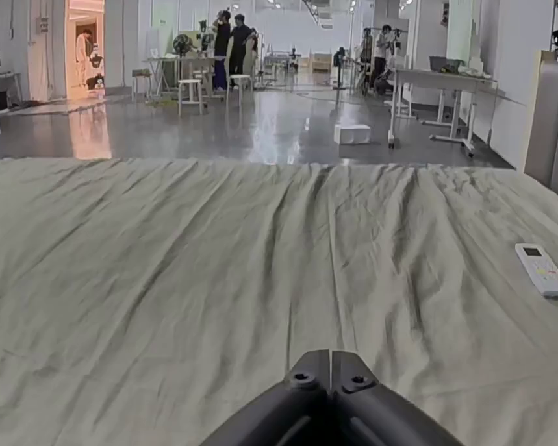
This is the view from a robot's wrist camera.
For this image, determine the depth of the spot at pixel (368, 113). Round it.

4.8 meters

At what distance from the camera does the spot at pixel (271, 68) appear? Round it.

6.4 meters

The spot at pixel (436, 162) closer than the spot at pixel (516, 404)? Write 1 for yes and 0 for no.

0

